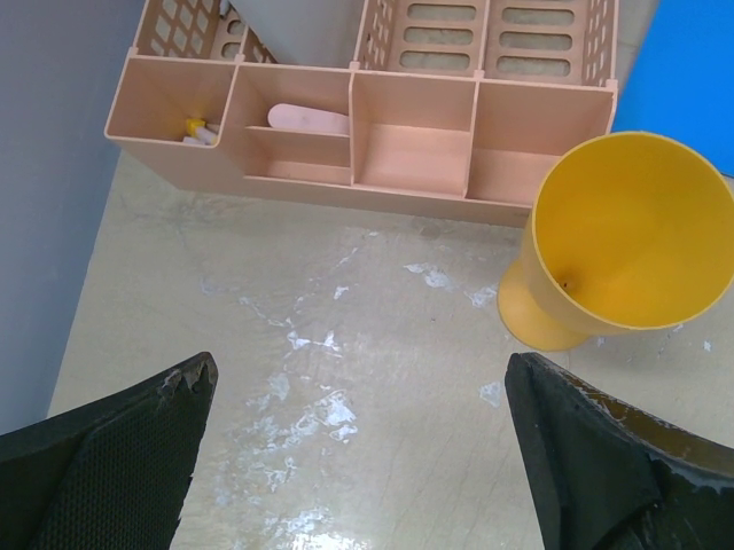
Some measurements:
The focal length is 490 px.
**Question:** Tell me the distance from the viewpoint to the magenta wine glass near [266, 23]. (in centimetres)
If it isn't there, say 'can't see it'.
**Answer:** can't see it

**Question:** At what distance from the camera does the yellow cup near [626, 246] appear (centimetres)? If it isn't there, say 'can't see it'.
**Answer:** 25.8 centimeters

